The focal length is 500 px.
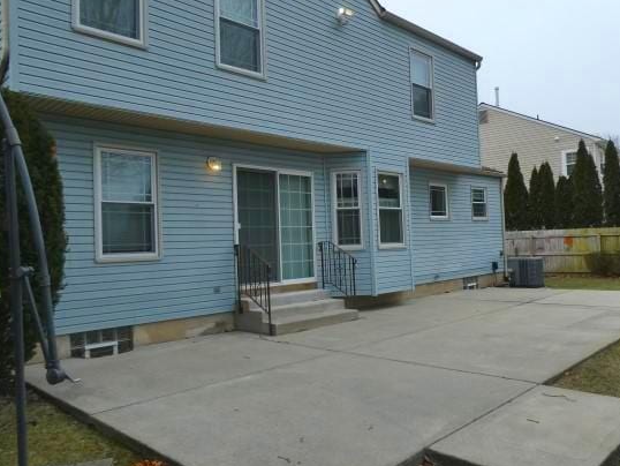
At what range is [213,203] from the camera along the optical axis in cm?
772

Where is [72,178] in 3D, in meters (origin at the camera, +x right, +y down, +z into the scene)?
(-2.93, -0.68, 6.29)

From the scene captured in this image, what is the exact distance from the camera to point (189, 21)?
7.07m

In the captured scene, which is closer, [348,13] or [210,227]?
[210,227]

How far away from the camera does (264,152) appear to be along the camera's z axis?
8.48m

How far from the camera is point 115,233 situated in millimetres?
6730

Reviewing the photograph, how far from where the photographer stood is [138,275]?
6815 mm

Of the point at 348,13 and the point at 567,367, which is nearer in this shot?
the point at 567,367

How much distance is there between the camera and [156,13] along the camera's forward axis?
265 inches

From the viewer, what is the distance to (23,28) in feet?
18.3

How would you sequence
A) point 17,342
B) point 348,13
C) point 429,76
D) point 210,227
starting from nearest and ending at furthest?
point 17,342 < point 210,227 < point 348,13 < point 429,76

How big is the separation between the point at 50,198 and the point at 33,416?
1.88 m

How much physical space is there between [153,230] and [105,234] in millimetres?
653

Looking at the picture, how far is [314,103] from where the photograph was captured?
8678 mm

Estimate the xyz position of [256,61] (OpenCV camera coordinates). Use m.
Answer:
(-0.84, -2.69, 7.94)

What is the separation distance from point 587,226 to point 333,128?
13397 mm

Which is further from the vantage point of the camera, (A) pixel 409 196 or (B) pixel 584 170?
(B) pixel 584 170

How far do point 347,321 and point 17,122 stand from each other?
5.51 meters

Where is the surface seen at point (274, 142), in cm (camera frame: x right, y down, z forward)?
(-58, -150, 836)

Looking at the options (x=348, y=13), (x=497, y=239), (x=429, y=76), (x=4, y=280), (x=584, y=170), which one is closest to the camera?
(x=4, y=280)

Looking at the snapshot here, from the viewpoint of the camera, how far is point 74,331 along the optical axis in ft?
20.3

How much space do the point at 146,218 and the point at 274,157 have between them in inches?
101

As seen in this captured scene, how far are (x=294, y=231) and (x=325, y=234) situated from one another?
72 cm
